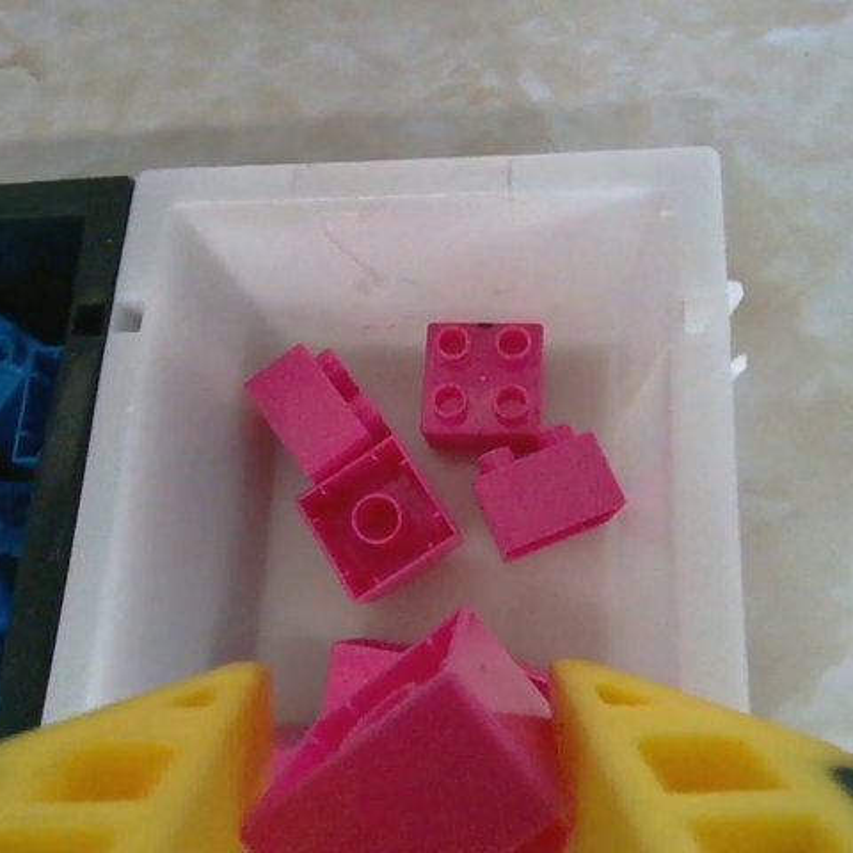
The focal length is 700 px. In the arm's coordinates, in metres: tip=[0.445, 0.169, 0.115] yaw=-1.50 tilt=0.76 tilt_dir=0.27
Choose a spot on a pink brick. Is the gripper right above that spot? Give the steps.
Pink brick: at (425, 782)
Going straight down, the gripper lands at: (403, 698)
Gap right in the picture ≈ 0.004 m
Gap up in the picture ≈ -0.008 m
Picture right, in the arm's axes = (cos(yaw), sin(yaw)) = (cos(-1.50), sin(-1.50)) = (0.071, -0.997)
Picture up, in the arm's axes = (-sin(yaw), cos(yaw)) = (0.997, 0.071)
Move = gap right × picture right + gap up × picture up = 0.004 × (0.071, -0.997) + (-0.008) × (0.997, 0.071) = (-0.008, -0.005) m
Goal = tip + move = (0.445, 0.169) + (-0.008, -0.005) = (0.437, 0.164) m
Distance to move = √((-0.008)² + (-0.005)²) = 0.009 m
Lined up (within 0.02 m)? 0.009 < 0.02, so yes
